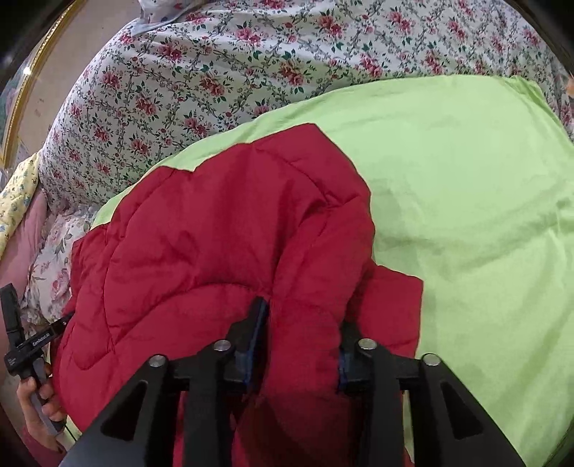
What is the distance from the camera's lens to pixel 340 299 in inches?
3.67

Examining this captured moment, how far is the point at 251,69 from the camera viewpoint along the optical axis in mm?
291

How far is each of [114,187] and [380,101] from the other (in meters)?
0.646

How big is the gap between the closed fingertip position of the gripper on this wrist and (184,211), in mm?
93

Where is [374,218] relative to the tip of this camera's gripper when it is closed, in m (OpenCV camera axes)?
(0.076, -0.061, 0.066)

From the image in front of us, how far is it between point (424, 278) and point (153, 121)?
20.24 inches

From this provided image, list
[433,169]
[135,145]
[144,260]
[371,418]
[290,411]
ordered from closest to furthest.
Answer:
[371,418], [290,411], [144,260], [433,169], [135,145]

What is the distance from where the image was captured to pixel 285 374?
75mm

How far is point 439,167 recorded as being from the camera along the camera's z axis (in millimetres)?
188

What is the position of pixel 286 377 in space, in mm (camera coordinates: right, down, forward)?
(-2, 51, 74)

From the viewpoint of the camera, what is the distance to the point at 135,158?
1.286 feet

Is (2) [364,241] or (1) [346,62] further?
(1) [346,62]

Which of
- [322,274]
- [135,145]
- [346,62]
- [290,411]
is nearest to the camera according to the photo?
[290,411]

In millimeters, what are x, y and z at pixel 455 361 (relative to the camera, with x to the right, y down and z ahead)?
(112, 79, 104)

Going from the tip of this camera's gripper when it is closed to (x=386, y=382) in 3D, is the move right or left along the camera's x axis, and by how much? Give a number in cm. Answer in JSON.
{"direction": "right", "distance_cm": 2.9}

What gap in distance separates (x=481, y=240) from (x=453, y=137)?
0.492 feet

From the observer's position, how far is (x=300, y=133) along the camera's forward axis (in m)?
0.157

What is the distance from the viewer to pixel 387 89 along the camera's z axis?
28.6 cm

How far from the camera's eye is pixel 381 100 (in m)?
0.278

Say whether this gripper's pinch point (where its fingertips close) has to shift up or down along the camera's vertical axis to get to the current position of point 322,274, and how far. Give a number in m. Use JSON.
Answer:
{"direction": "up", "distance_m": 0.023}

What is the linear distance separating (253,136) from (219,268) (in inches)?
12.03

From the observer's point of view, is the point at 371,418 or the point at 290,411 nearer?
the point at 371,418

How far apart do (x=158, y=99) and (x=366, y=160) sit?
0.396 metres

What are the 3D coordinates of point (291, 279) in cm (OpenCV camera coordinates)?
(0.0, 1.6, 10.5)

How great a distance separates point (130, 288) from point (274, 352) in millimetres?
109

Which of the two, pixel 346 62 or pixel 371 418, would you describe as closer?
pixel 371 418

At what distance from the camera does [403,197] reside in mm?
192
